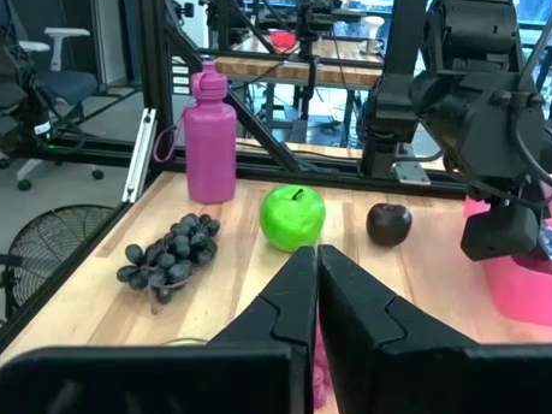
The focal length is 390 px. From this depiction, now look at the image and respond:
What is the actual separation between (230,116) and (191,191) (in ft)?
0.419

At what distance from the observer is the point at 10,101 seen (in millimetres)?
620

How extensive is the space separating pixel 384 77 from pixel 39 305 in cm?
50.8

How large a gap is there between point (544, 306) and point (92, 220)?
1.022 metres

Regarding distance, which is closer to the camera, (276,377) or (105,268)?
(276,377)

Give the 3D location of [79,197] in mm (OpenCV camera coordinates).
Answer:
(-1093, -51, 2212)

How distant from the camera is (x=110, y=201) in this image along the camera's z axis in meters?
2.188

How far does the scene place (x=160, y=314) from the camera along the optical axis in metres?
0.389

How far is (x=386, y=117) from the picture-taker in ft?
1.852

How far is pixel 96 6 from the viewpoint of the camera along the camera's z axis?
319.6 centimetres

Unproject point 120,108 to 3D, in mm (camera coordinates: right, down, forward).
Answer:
(-1281, -812, 3260)

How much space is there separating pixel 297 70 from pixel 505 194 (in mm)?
1293

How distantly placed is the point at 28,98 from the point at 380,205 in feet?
1.932

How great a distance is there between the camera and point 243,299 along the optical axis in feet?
1.358

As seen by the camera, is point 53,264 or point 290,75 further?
point 290,75

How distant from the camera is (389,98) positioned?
55.3cm

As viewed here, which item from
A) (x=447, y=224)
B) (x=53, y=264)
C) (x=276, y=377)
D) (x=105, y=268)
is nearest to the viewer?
(x=276, y=377)

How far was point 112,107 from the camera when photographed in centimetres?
325.6

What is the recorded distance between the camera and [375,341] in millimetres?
61

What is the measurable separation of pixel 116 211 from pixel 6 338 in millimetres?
226

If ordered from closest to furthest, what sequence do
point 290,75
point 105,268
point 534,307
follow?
point 534,307 → point 105,268 → point 290,75

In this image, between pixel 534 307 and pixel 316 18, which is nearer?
pixel 534 307

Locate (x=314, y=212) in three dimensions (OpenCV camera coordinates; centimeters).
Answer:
(4.5, 0.6, 45.9)
